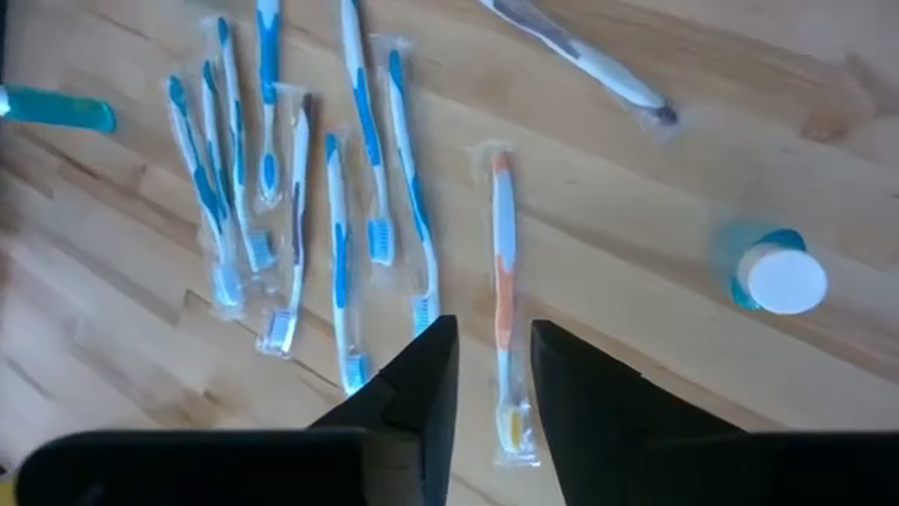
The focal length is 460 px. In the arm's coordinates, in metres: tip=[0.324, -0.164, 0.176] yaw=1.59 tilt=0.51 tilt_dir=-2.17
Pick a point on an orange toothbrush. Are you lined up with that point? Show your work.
Orange toothbrush: at (504, 283)
Going straight down, the gripper lands at: (596, 271)
Gap right in the picture: about -0.055 m
Gap up in the picture: about -0.009 m
Picture right, in the arm's axes = (cos(yaw), sin(yaw)) = (cos(1.59), sin(1.59)) = (-0.019, 1.000)
Picture up, in the arm's axes = (-sin(yaw), cos(yaw)) = (-1.000, -0.019)
Move = gap right * picture right + gap up * picture up = -0.055 * (-0.019, 1.000) + (-0.009) * (-1.000, -0.019) = (0.010, -0.055) m
Goal = tip + move = (0.324, -0.164) + (0.010, -0.055) = (0.334, -0.219) m
Length of the move = sqrt(0.010^2 + (-0.055)^2) = 0.056 m
Lined up (within 0.02 m)? 0.056 >= 0.02, so no
